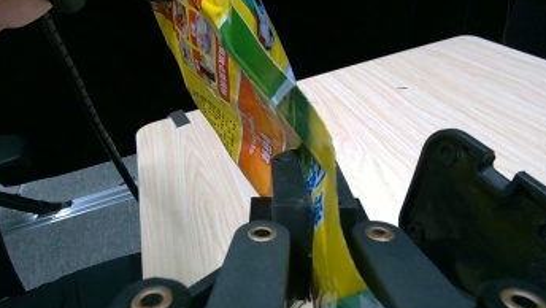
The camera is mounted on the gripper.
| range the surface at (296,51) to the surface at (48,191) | 115.1 cm |
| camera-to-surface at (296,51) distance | 136.6 cm |
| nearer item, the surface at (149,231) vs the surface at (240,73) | The surface at (240,73) |
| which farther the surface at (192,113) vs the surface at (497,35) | The surface at (497,35) |
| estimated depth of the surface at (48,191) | 139.2 cm |
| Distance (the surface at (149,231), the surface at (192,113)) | 22.5 cm |
